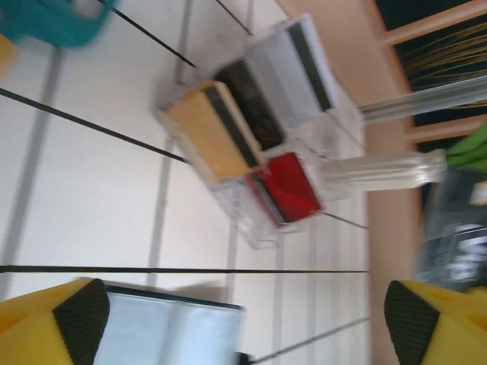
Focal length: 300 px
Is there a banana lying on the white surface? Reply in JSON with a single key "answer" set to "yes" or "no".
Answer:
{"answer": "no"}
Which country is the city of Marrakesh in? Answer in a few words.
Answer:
Morocco
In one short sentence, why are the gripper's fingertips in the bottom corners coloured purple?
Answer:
They aren't purple; the gripper's fingertips are yellow and black.
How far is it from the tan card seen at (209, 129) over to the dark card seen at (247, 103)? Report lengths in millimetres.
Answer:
40
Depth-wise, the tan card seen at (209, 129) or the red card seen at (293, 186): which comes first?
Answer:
tan card
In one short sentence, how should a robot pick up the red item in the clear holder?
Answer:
Grip it gently by its edges and ease it out without tipping the clear holder.
